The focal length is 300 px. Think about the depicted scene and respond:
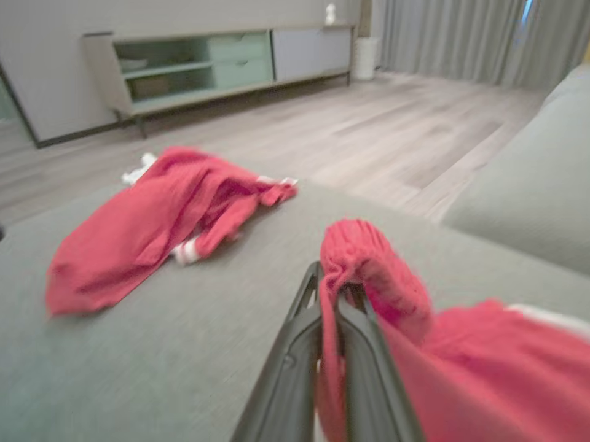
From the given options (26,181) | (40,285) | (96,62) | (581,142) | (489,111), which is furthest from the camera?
(489,111)

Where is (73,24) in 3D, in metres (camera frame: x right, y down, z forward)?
(-1.150, -1.021, 1.721)

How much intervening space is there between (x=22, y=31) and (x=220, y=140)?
104.5 cm

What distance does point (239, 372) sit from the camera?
0.193 m

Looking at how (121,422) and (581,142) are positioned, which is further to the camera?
(581,142)

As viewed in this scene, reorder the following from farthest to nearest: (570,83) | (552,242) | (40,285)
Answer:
(570,83)
(552,242)
(40,285)

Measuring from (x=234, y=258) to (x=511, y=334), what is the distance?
229 mm

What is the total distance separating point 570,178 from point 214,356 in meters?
0.559

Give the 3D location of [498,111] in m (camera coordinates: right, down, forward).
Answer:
(1.409, -0.768, 2.017)

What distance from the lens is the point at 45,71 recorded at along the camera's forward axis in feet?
5.621

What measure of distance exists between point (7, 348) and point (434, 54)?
3.816m

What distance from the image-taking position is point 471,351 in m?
0.153

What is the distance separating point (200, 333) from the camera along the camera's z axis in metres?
0.225

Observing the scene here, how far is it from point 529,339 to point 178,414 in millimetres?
210

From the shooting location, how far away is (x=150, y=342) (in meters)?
0.223

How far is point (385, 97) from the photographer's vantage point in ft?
8.085

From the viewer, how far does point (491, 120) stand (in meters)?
1.859

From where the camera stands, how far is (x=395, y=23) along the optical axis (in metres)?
3.296

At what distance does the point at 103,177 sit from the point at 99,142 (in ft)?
1.740

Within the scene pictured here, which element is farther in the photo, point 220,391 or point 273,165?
point 273,165

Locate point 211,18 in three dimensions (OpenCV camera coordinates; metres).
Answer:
(-0.552, -1.361, 2.185)

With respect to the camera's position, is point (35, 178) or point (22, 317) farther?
point (35, 178)

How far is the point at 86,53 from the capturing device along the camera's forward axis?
1.778m
